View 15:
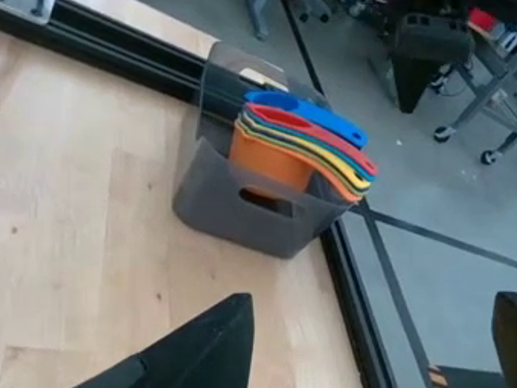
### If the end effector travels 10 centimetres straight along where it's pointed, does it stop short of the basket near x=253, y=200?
yes

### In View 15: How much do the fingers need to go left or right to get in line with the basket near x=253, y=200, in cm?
It's 6.6 centimetres left.

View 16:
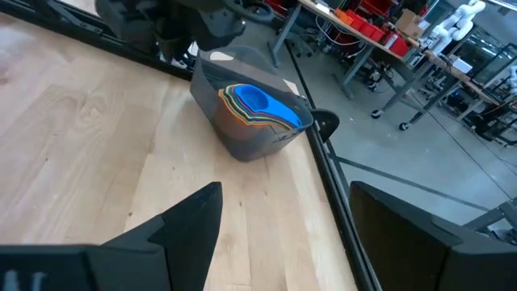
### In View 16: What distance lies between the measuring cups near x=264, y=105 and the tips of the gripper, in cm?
Approximately 29.9 centimetres.

